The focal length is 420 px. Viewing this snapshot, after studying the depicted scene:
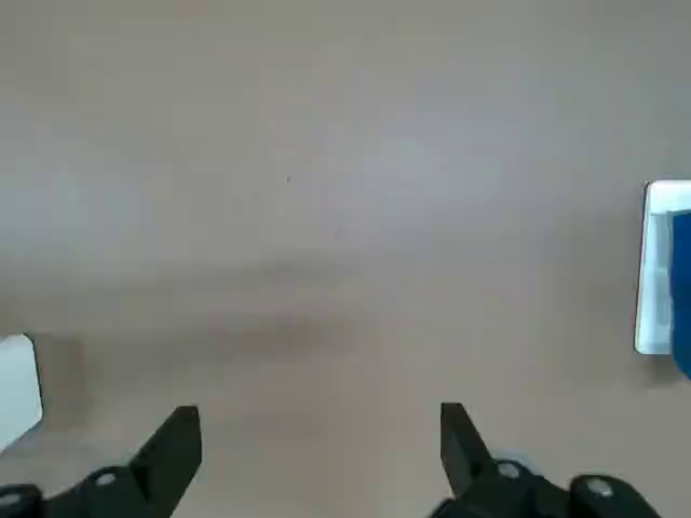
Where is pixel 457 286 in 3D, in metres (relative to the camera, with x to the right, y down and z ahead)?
(0.154, 0.036, 0.582)

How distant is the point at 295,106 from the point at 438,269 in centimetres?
29.4

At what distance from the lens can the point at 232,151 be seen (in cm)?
56.2

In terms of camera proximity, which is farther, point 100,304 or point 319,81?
point 100,304

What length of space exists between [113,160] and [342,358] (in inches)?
16.41

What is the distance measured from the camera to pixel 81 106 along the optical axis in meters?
0.56

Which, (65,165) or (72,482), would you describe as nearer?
(65,165)

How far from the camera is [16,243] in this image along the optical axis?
0.58 m

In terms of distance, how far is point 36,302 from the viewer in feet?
1.92

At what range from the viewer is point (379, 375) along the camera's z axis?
598 millimetres

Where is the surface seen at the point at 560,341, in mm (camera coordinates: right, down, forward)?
(304, 115, 591)

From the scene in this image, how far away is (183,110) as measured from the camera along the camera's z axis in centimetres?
55.6

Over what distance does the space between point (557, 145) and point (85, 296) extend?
684 mm

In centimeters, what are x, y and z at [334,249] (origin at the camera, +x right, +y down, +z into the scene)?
(-1.8, -1.5, 57.7)

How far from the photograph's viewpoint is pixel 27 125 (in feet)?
1.83

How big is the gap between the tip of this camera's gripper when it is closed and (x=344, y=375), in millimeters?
456

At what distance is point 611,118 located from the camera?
0.55m

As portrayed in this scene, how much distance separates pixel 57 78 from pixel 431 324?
60.4cm

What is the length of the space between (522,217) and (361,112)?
261mm

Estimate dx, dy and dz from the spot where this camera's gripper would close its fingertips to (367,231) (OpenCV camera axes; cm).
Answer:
(3.7, -9.5, 41.8)

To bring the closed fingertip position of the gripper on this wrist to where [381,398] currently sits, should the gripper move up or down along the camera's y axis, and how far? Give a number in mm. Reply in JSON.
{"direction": "down", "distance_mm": 145}

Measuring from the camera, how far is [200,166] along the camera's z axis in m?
0.56

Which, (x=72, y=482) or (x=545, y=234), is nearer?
(x=545, y=234)

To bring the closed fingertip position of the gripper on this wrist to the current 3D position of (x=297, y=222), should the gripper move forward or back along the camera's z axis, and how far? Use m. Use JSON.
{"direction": "forward", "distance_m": 0.417}

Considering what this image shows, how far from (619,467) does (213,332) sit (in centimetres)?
62.7
